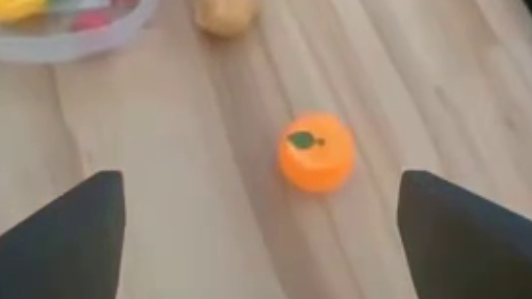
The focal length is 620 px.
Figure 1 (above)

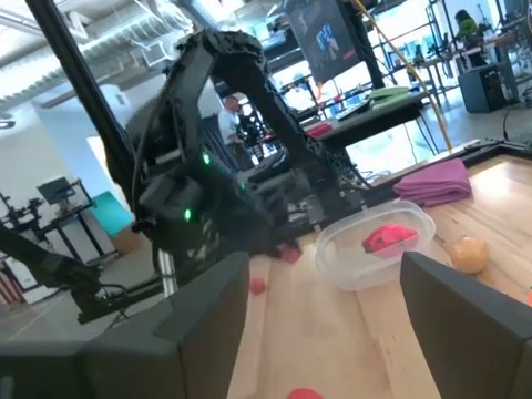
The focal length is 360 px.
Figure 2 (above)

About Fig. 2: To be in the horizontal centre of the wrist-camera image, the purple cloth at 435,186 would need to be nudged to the left.
